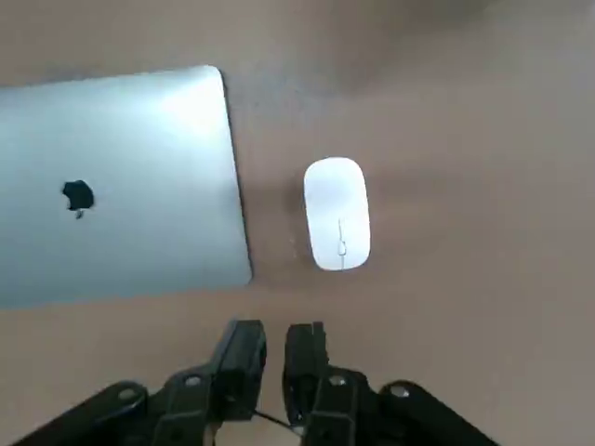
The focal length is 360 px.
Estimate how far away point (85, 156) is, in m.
0.33
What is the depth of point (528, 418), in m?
0.42
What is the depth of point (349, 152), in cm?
34.6
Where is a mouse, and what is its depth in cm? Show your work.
Position in the image: (337, 214)
Edges: (330, 157), (345, 269)
Apparent size = sqrt((345 - 330)^2 + (269 - 157)^2) = 113 px
Actual size: about 11.3 cm
Distance = focal length * actual size / apparent size = 360 * 11.3 / 113 = 36.0 cm
